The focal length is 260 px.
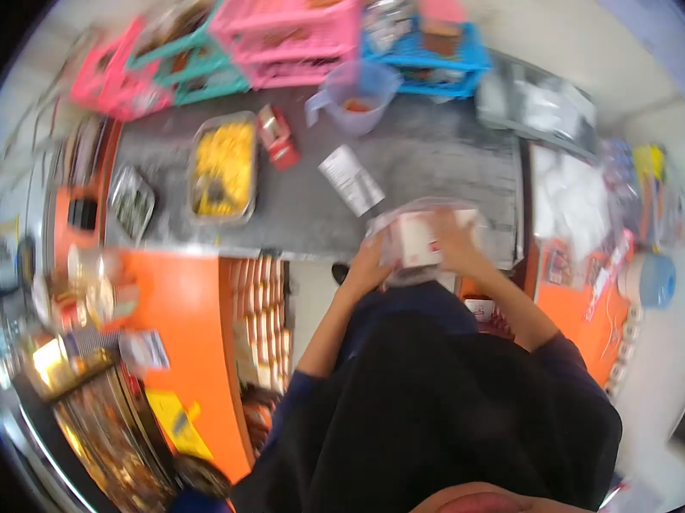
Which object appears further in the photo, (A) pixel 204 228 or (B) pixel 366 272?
(A) pixel 204 228

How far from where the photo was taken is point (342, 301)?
45.2cm

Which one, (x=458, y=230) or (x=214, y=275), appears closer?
(x=458, y=230)

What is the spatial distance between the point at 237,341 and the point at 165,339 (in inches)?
11.58

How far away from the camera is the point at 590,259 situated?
58.3 centimetres

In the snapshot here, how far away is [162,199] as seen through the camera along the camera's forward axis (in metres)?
0.695

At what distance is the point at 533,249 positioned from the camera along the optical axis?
645 millimetres

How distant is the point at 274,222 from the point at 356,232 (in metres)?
0.229

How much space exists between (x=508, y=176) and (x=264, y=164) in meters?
0.688

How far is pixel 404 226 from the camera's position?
0.522 meters

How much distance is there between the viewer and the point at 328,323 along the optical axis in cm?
44.0

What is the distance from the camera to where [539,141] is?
0.568m

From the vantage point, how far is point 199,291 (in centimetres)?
73.3

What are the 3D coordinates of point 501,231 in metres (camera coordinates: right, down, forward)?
(0.447, -0.073, 0.646)

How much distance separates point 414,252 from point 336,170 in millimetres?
303

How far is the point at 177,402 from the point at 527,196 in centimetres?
143.0

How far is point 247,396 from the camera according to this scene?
1.171m

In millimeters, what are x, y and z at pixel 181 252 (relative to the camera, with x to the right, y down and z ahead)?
(-515, -17, 728)

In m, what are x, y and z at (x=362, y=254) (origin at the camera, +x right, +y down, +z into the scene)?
(0.038, -0.003, 0.507)

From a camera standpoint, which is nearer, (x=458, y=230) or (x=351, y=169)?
(x=458, y=230)

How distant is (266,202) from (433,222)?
0.445m
